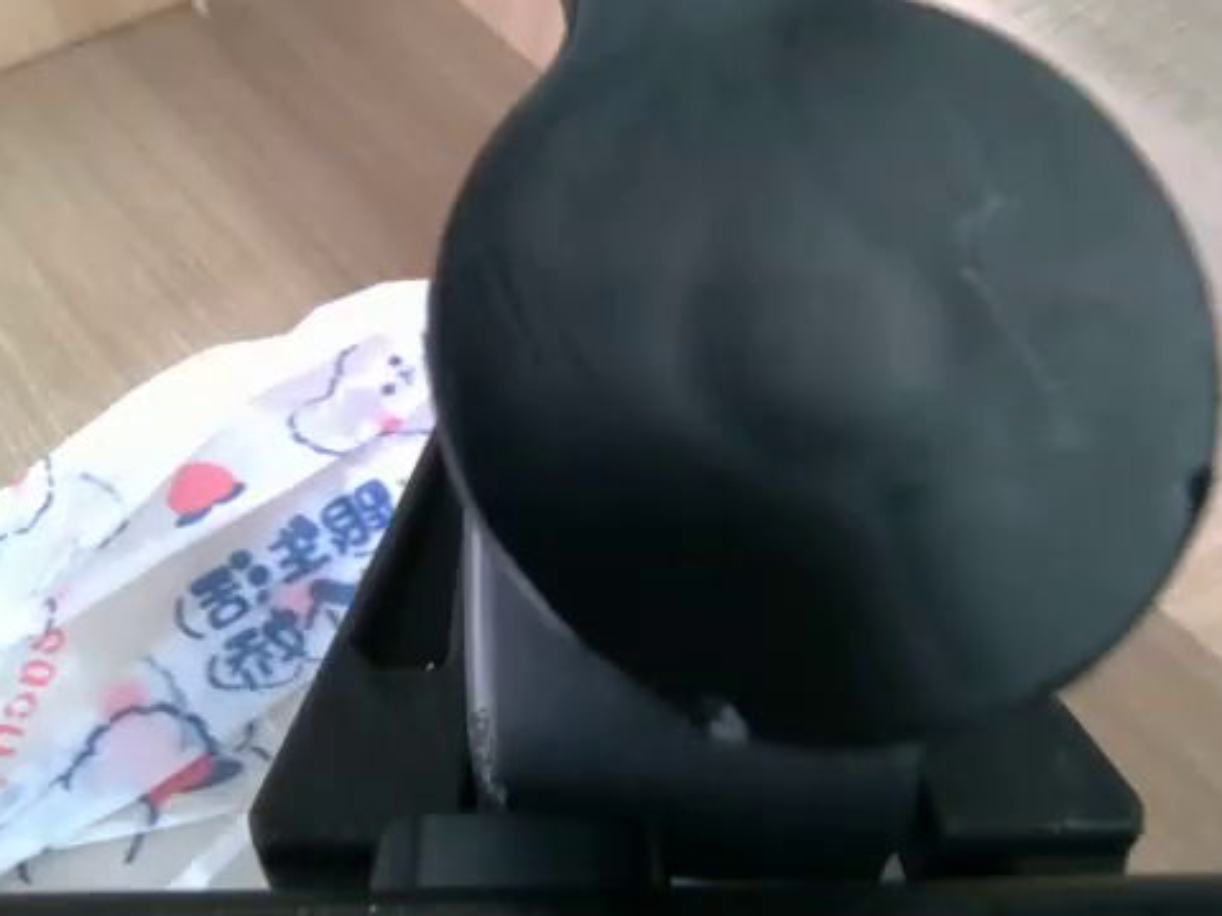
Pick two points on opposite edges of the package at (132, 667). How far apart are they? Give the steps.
True size ≈ 15.0 cm
Opposite edges: (7, 487), (236, 816)
Size in pixels = √((236 - 7)² + (816 - 487)²) = 401 px
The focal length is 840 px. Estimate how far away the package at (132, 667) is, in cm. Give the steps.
Distance = focal length · true size / size in pixels = 840 · 15.0 / 401 = 31.4 cm
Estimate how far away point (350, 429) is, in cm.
36.9
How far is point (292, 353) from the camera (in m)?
0.36
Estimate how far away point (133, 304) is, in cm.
41.5
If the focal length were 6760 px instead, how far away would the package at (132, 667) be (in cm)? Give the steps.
Distance = focal length · true size / size in pixels = 6760 · 15.0 / 401 = 252.9 cm
